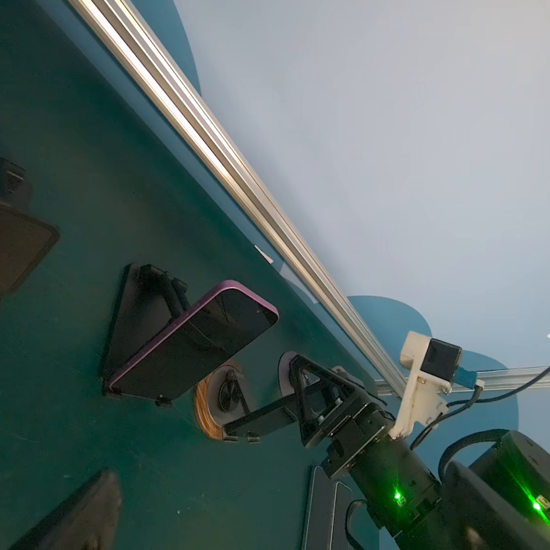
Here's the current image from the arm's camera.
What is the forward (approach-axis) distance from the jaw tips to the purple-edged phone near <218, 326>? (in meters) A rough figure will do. roughly 0.16 meters
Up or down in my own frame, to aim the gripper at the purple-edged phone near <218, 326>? down
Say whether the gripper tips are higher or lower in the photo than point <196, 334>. lower
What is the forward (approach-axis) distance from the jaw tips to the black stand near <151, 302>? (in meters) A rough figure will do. roughly 0.24 meters
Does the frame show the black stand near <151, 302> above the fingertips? yes
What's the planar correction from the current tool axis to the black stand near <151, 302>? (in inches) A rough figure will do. left by 5 inches / down by 3 inches
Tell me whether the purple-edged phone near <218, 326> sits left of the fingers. yes
